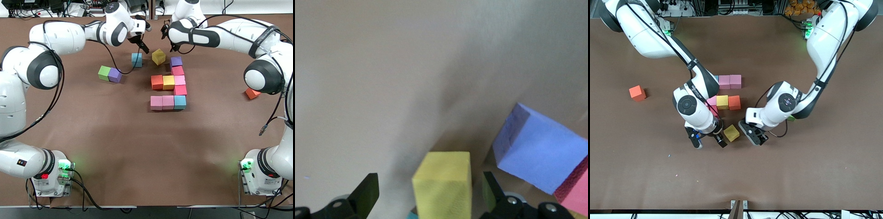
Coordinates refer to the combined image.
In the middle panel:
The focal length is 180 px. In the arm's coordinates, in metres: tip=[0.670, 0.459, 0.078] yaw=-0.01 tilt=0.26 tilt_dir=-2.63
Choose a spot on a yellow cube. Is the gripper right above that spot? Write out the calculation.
Yellow cube: pixel (444, 187)
Spot straight below the gripper: (447, 139)
Gap right in the picture ≈ 0.008 m
Gap up in the picture ≈ -0.026 m
Picture right, in the arm's axes = (cos(yaw), sin(yaw)) = (cos(-0.01), sin(-0.01)) = (1.000, -0.010)
Picture up, in the arm's axes = (-sin(yaw), cos(yaw)) = (0.010, 1.000)
Move = gap right · picture right + gap up · picture up = 0.008 · (1.000, -0.010) + (-0.026) · (0.010, 1.000) = (0.008, -0.026) m
Goal = tip + move = (0.670, 0.459) + (0.008, -0.026) = (0.678, 0.433) m
Distance to move = √(0.008² + (-0.026)²) = 0.027 m
Lined up (within 0.02 m)? 0.027 ≥ 0.02, so no
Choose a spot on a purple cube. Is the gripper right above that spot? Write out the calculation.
Purple cube: pixel (542, 150)
Spot straight below the gripper: (447, 139)
Gap right in the picture ≈ 0.099 m
Gap up in the picture ≈ 0.021 m, ignoring height (the point only appears below the landing spot because of the viewpoint)
Picture right, in the arm's axes = (cos(yaw), sin(yaw)) = (cos(-0.01), sin(-0.01)) = (1.000, -0.010)
Picture up, in the arm's axes = (-sin(yaw), cos(yaw)) = (0.010, 1.000)
Move = gap right · picture right + gap up · picture up = 0.099 · (1.000, -0.010) + 0.021 · (0.010, 1.000) = (0.099, 0.020) m
Goal = tip + move = (0.670, 0.459) + (0.099, 0.020) = (0.769, 0.479) m
Distance to move = √(0.099² + 0.020²) = 0.101 m
Lined up (within 0.02 m)? 0.101 ≥ 0.02, so no
